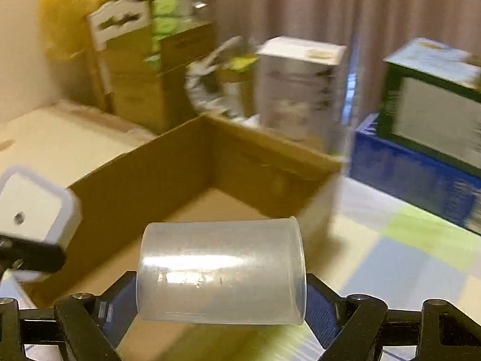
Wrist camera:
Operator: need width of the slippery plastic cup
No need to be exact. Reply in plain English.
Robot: It's about 4 cm across.
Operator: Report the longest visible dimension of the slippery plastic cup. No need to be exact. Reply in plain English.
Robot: Around 6 cm, longest side.
